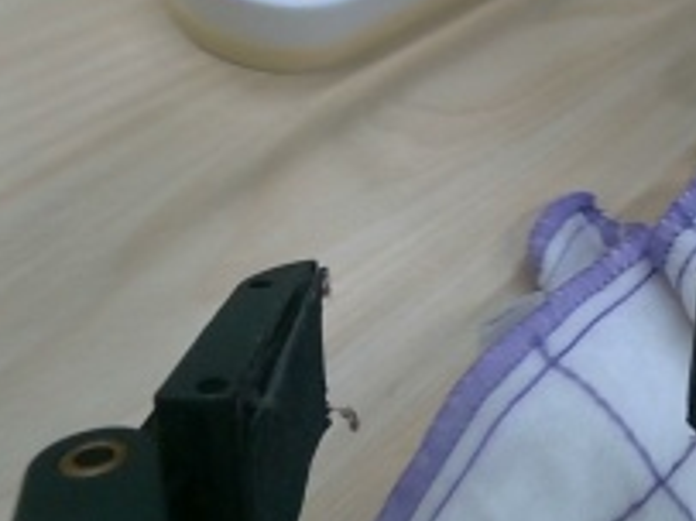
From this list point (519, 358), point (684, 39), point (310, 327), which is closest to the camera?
point (310, 327)

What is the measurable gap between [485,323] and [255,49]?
101mm

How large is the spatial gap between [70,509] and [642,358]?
0.13 m

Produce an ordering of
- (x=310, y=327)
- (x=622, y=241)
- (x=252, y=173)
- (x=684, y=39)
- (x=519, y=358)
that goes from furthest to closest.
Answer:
(x=684, y=39) > (x=252, y=173) > (x=622, y=241) > (x=519, y=358) > (x=310, y=327)

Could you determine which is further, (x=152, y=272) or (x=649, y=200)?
(x=649, y=200)

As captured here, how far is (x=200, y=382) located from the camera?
73 mm

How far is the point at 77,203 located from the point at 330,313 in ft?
0.22

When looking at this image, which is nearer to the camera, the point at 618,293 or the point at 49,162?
the point at 618,293

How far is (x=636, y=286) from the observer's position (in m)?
0.17

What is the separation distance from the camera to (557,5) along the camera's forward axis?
26.0 centimetres

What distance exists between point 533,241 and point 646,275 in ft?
0.12

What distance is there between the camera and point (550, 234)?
196mm

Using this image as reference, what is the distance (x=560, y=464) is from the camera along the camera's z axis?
0.15 metres

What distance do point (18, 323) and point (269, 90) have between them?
9.2 cm

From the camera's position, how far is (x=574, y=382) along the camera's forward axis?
15.5 cm

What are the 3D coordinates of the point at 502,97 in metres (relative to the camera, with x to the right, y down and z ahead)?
(0.049, -0.051, 0.231)

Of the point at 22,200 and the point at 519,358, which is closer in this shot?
the point at 519,358

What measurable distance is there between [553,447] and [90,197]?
0.12 metres

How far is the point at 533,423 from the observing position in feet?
0.50

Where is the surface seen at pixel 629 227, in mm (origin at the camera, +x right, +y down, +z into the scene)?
(77, -9, 195)

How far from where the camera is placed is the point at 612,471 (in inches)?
5.81

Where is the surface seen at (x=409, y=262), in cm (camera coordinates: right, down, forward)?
(1.7, 0.0, 19.3)

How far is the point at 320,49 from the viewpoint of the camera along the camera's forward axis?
0.713 ft
